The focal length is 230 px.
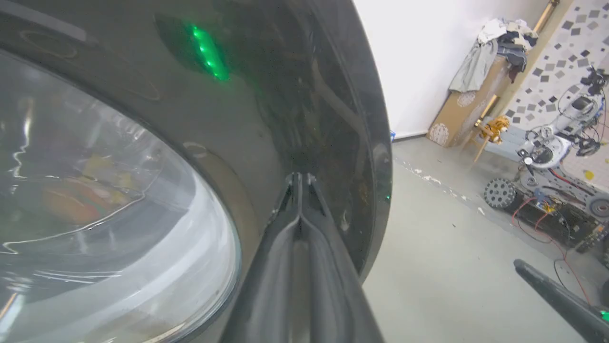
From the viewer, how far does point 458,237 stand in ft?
3.840

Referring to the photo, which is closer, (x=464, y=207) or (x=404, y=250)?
(x=404, y=250)

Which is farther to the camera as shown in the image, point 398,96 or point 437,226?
point 398,96

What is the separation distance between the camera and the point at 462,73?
86.41 inches

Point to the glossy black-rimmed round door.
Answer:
[309,71]

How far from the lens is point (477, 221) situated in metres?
1.347

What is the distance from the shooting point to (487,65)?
6.933 feet

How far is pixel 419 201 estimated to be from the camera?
136.9 cm

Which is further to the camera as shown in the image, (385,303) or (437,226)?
(437,226)

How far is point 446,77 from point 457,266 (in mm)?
1844

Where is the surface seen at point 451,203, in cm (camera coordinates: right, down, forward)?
(93.8, 24.0, 145.2)

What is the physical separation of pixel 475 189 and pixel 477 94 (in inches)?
43.91

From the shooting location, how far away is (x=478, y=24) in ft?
6.286

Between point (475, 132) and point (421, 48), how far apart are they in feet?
5.057

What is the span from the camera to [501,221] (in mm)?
1415

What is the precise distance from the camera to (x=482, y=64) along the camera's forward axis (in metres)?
2.086

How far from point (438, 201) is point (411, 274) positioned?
2.352 feet

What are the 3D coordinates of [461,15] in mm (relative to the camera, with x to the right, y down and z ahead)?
(1202, -1136, 1692)
